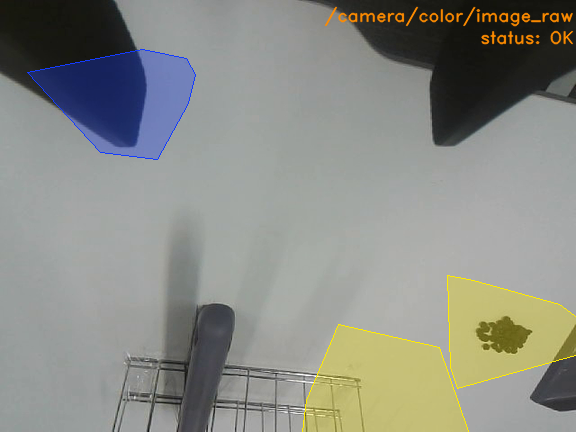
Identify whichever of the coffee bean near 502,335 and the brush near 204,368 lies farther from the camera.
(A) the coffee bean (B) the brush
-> A
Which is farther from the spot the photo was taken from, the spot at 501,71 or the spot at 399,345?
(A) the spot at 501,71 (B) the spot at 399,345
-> B
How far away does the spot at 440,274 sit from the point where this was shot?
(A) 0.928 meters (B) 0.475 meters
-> B
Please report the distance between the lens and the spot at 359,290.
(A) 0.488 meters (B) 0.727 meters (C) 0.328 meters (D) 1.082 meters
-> A
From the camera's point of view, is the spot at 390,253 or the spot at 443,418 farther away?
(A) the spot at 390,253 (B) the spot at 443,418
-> B
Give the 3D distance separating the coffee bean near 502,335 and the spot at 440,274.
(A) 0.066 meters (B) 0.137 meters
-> B
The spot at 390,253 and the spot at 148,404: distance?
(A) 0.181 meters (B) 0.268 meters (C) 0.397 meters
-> C
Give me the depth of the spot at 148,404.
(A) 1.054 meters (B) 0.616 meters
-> B
